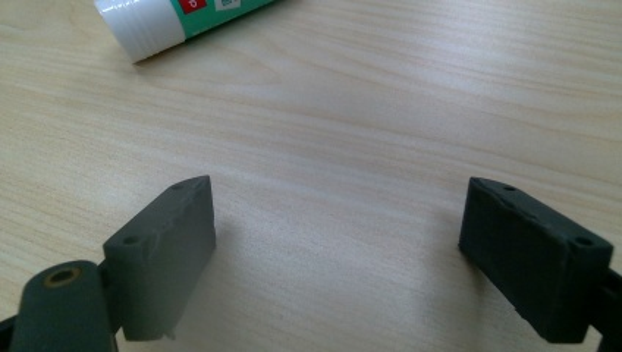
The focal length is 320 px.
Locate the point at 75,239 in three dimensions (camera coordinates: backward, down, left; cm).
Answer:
(-10.4, 2.1, 7.7)

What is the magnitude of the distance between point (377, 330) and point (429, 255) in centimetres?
2.9

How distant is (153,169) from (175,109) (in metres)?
0.03

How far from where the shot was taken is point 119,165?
0.12 meters

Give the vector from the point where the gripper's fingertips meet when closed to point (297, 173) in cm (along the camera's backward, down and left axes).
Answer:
(-0.5, -0.7, 1.4)

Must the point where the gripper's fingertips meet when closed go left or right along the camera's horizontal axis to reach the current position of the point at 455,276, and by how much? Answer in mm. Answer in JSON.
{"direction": "right", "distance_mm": 37}

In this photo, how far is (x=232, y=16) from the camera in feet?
0.49

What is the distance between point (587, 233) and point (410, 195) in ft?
0.18

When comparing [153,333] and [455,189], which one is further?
[455,189]

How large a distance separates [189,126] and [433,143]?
0.10 meters

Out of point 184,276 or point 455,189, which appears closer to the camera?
point 184,276

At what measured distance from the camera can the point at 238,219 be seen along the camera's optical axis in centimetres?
10.8

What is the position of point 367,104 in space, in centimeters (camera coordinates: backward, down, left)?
(-13.3, -2.9, -2.4)

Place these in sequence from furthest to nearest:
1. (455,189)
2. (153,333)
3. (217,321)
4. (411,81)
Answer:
(411,81) > (455,189) > (217,321) > (153,333)

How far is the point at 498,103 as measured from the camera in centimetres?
13.4

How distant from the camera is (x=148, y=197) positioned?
112 mm

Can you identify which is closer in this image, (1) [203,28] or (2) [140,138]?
(2) [140,138]

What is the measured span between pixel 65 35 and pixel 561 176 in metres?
0.22

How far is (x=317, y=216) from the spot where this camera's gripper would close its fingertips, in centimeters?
1.0

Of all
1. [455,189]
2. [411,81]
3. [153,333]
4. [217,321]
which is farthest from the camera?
[411,81]

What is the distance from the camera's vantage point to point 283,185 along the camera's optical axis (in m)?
0.12

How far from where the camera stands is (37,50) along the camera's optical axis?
14.7 cm

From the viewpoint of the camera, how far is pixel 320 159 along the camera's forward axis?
4.72 inches

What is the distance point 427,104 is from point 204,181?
9.6 centimetres

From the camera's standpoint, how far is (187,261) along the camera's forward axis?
0.07 metres

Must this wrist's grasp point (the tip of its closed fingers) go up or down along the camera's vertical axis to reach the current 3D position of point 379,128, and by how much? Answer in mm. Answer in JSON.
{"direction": "up", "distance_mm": 25}

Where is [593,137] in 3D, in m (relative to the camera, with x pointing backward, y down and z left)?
(-0.126, -0.015, -0.112)
